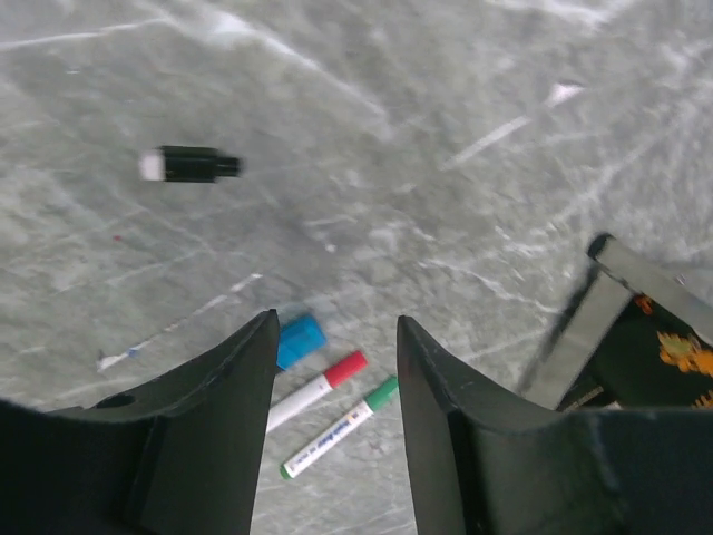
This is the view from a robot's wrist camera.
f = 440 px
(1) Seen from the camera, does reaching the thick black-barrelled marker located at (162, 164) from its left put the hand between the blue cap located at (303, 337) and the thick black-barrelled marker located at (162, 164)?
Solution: no
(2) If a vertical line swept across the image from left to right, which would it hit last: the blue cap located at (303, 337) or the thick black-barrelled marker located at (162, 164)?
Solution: the blue cap
